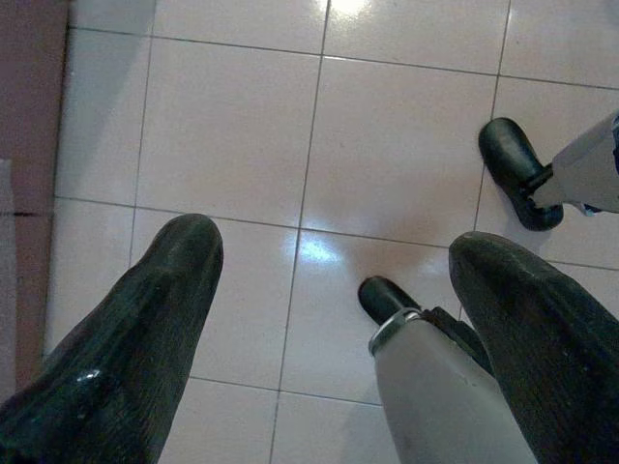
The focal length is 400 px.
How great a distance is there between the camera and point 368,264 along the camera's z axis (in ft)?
2.151

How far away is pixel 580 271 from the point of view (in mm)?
651

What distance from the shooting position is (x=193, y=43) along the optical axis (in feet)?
2.074

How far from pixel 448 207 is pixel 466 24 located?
287 mm

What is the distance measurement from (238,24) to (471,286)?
2.144 feet

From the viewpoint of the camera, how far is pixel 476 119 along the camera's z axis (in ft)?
2.062

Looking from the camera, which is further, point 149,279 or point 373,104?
point 373,104

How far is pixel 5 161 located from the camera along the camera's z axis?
0.546 m

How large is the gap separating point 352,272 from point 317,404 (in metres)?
0.246

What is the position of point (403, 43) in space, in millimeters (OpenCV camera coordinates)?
(146, -297, 615)

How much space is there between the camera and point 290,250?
0.664 meters

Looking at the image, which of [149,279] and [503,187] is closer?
[149,279]

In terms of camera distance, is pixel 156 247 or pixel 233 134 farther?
pixel 233 134

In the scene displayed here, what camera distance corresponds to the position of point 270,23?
622 mm

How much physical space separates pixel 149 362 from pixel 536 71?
72.4cm

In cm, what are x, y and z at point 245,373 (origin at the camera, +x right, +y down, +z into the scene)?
(-11.8, 25.2, 69.7)

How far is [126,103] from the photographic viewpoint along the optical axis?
25.48 inches

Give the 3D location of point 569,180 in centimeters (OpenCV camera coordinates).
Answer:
(31.9, -6.4, 48.1)

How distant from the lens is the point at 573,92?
61.6 centimetres

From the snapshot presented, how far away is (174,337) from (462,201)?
633 millimetres

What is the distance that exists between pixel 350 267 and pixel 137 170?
39.4 cm
